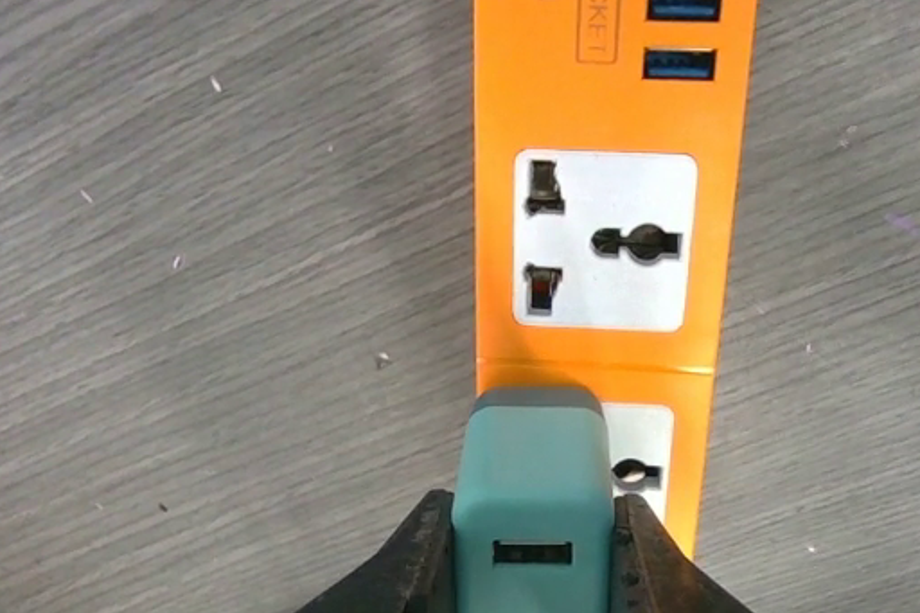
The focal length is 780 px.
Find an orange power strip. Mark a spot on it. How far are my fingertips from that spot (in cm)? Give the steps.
Where the fingertips would meet: at (527, 510), depth ≈ 14.9 cm
Orange power strip: at (611, 56), depth ≈ 13.6 cm
Ahead = object depth - fingertip depth = 13.6 - 14.9 = -1.3 cm
Right of the fingertips ≈ 1.5 cm
Down from the fingertips ≈ -8.1 cm
Straight-line distance = √(ahead² + right² + down²) = √((-1.3)² + 1.5² + (-8.1)²) = 8.3 cm
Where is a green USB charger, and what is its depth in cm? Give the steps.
Position in the image: (532, 511)
Opposite edges: (455, 540), (608, 540)
Apparent size = 608 - 455 = 153 px
Real size ≈ 2.4 cm
Depth = focal length · real size / apparent size = 780 · 2.4 / 153 = 12.2 cm
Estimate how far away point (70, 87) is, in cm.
17.2
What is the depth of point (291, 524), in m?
0.21
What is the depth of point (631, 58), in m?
0.14
